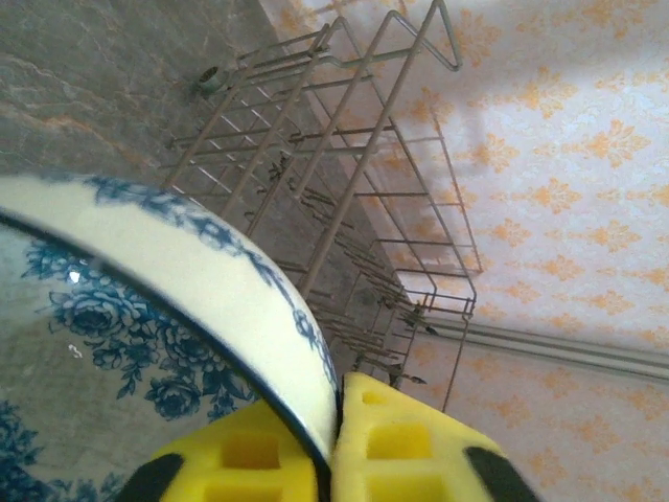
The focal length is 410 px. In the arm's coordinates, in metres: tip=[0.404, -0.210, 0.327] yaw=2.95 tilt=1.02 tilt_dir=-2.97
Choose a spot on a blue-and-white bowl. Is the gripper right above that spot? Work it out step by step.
Blue-and-white bowl: at (127, 315)
Where the gripper would land: (178, 352)
Offset right in the picture ≈ -0.007 m
Offset up in the picture ≈ 0.012 m
Picture right, in the arm's axes = (cos(yaw), sin(yaw)) = (cos(2.95), sin(2.95)) = (-0.982, 0.190)
Picture up, in the arm's axes = (-sin(yaw), cos(yaw)) = (-0.190, -0.982)
Move = offset right × picture right + offset up × picture up = -0.007 × (-0.982, 0.190) + 0.012 × (-0.190, -0.982) = (0.005, -0.013) m
New position = tip + move = (0.404, -0.210) + (0.005, -0.013) = (0.409, -0.223) m
Length of the move = √(0.005² + (-0.013)²) = 0.014 m
Lined up (within 0.02 m)? 0.014 < 0.02, so yes
